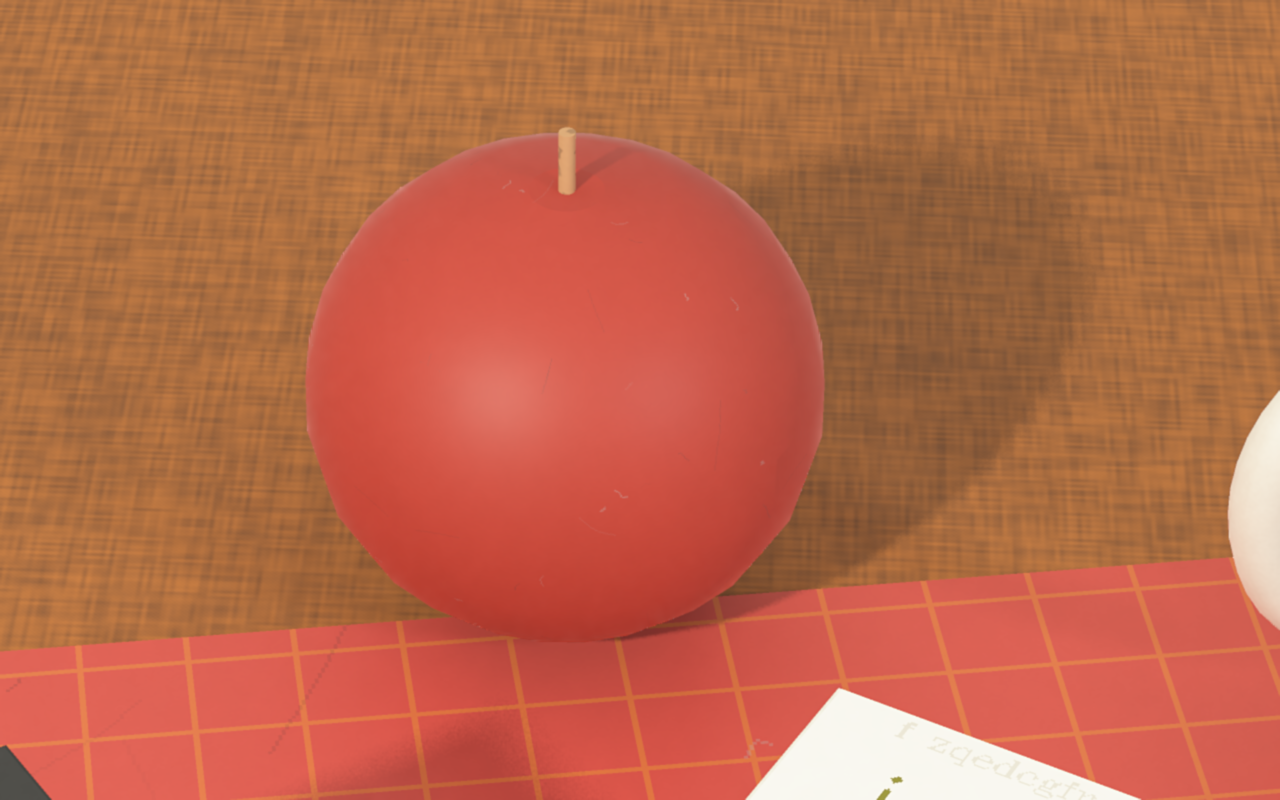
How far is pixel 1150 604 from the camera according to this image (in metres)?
0.802

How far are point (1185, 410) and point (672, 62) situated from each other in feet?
0.431

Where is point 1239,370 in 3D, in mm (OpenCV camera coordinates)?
(99, -5, 854)

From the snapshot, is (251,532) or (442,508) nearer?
(442,508)

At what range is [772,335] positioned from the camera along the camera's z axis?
0.761 meters

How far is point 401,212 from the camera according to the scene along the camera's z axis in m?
0.768

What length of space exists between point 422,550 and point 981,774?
0.600 feet

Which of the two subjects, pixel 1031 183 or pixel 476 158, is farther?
pixel 1031 183

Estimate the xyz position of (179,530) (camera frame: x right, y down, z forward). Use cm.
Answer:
(-7.3, 2.1, 81.6)

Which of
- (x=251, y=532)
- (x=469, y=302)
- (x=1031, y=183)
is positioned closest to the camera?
(x=469, y=302)

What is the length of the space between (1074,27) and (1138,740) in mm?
200

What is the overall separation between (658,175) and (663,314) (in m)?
0.029

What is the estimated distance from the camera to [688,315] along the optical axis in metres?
0.751

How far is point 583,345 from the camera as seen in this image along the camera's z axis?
74.6 centimetres

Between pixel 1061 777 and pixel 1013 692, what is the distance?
0.627 feet

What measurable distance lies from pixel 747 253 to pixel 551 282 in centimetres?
3.3

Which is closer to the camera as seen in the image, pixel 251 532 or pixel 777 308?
pixel 777 308

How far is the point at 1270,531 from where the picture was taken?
0.742 meters

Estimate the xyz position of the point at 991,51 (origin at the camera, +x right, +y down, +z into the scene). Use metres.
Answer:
(0.063, -0.063, 0.930)

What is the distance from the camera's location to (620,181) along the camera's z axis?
0.765 metres

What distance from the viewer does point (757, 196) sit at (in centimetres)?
89.2

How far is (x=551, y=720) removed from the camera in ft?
2.550

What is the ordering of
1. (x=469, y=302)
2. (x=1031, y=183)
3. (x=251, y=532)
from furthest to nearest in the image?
(x=1031, y=183)
(x=251, y=532)
(x=469, y=302)
